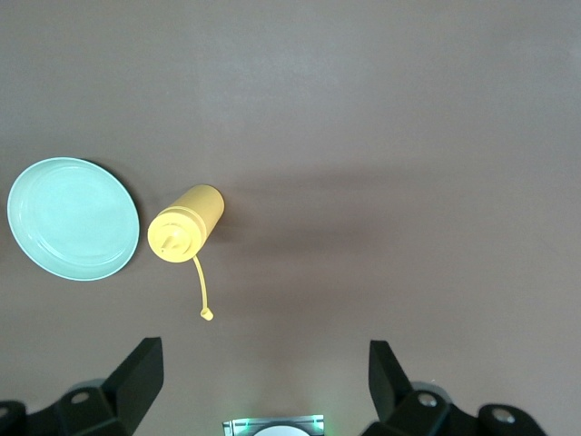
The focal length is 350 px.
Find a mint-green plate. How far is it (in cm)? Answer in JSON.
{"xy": [73, 220], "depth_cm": 55.8}
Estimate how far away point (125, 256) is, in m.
0.56
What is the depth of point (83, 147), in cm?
53.3
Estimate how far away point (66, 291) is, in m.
0.60
